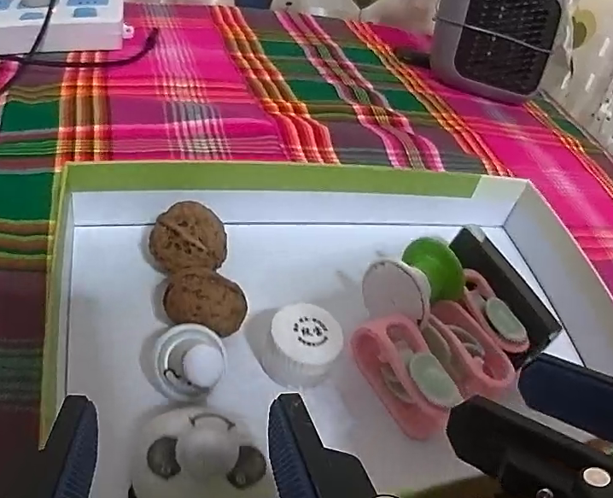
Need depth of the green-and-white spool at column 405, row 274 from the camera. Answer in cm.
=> about 20.2 cm
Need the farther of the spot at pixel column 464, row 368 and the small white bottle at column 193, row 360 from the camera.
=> the spot at pixel column 464, row 368
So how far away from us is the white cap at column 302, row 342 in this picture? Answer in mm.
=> about 178 mm
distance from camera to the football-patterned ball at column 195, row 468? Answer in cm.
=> about 13.2 cm
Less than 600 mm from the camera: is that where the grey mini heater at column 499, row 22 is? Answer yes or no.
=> yes
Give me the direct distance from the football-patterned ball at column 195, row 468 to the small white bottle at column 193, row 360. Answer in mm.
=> about 38 mm
